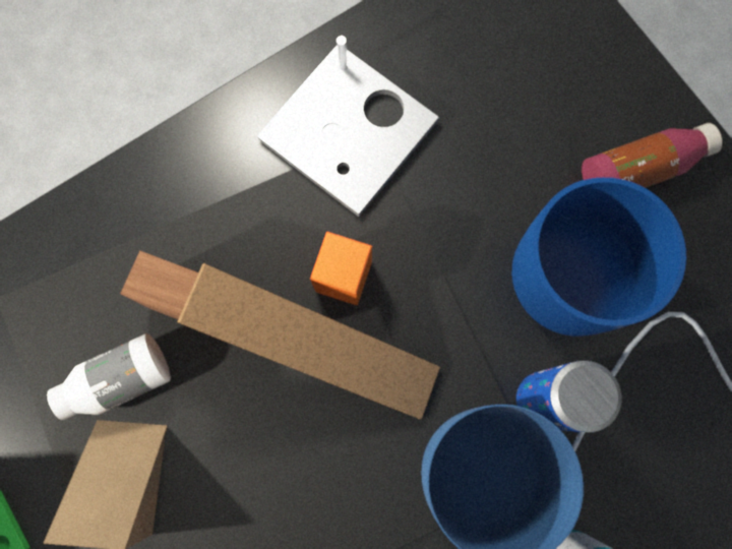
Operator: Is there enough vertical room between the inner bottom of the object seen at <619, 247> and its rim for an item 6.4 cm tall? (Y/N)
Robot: Y
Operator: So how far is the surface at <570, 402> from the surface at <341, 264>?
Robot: 22.2 cm
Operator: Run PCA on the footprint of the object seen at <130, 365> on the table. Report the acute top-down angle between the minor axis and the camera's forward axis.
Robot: 26°
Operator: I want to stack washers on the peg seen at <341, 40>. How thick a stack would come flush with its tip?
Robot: 5.1 cm
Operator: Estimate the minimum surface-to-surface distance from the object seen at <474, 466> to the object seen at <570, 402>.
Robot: 0.5 cm
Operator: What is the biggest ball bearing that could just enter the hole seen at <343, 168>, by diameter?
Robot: 1.4 cm
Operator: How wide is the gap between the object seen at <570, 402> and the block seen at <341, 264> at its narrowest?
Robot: 17.0 cm
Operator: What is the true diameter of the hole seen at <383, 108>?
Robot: 4.2 cm
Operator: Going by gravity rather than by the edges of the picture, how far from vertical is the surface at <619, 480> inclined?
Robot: 90°
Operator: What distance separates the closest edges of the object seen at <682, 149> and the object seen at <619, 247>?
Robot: 0.8 cm
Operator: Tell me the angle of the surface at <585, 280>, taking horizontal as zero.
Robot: 0°
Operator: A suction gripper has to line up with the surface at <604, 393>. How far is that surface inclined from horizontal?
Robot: 0°
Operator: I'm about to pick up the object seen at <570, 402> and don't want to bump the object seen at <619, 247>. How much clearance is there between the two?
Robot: 3.6 cm
